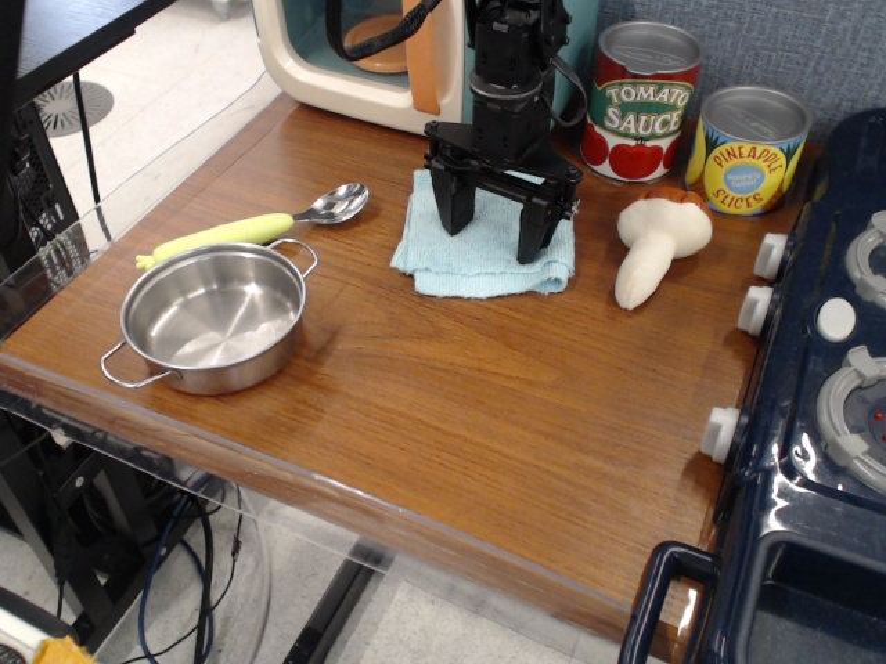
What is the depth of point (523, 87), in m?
0.444
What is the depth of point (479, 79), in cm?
45.0
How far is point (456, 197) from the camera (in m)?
0.517
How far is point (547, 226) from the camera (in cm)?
48.7
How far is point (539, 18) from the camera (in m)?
0.413
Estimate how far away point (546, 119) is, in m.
0.492
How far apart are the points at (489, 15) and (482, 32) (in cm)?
0.9
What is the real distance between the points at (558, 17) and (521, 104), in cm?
4.7
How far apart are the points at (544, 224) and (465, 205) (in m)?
0.069
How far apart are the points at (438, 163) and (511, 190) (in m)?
0.047
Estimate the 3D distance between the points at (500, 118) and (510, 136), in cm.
1.1
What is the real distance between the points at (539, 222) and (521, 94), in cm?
7.7
